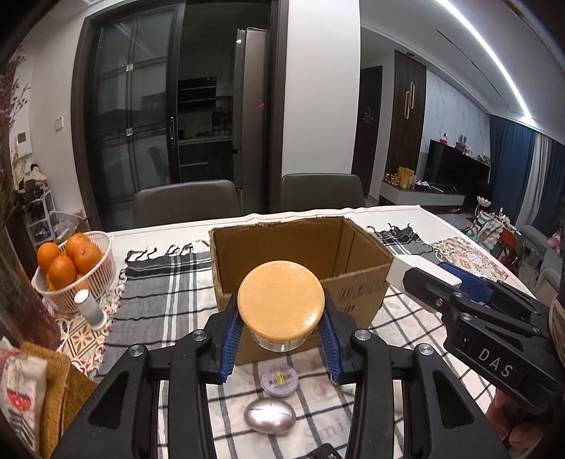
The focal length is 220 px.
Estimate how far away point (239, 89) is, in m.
1.316
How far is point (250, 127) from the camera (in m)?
1.489
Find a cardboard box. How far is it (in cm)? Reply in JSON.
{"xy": [350, 262], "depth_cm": 37.5}
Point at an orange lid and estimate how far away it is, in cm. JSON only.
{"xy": [281, 302], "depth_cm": 9.3}
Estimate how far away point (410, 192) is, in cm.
239.9
